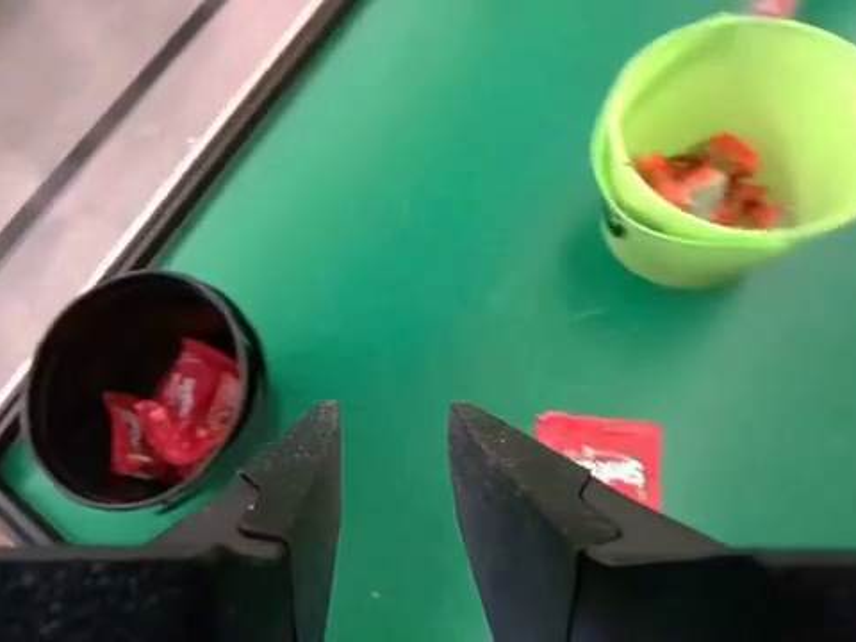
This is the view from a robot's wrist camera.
| the red packet at (614, 446) sideways correction | right: 16.7 centimetres |
| end effector to the red packet at (614, 446) axial | 23.4 centimetres |
| up-down alignment to the red packet at (614, 446), tool frame | down: 14.8 centimetres |
